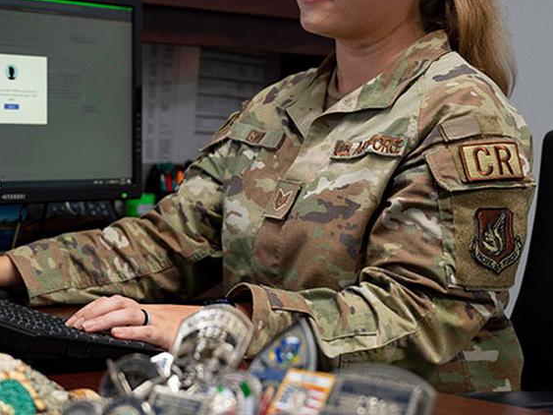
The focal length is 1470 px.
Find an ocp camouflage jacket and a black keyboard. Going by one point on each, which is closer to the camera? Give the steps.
Ocp camouflage jacket: pixel (340, 220), depth: about 207.0 cm
Black keyboard: pixel (6, 325), depth: about 173.2 cm
Depths: 173.2 < 207.0
Closer to the camera: black keyboard
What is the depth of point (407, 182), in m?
2.006
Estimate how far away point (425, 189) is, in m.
1.977
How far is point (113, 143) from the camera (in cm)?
265.7
